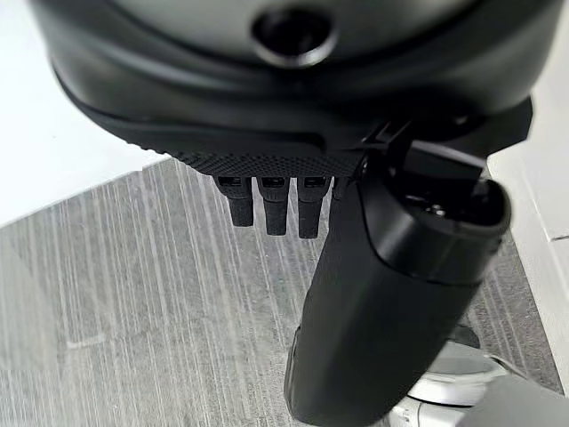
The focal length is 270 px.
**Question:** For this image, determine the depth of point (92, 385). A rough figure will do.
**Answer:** About 63 cm

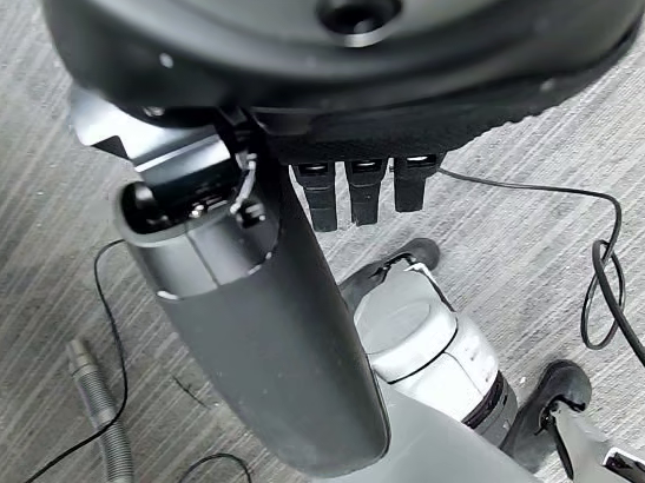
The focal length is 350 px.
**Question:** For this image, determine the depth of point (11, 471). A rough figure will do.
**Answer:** About 71 cm

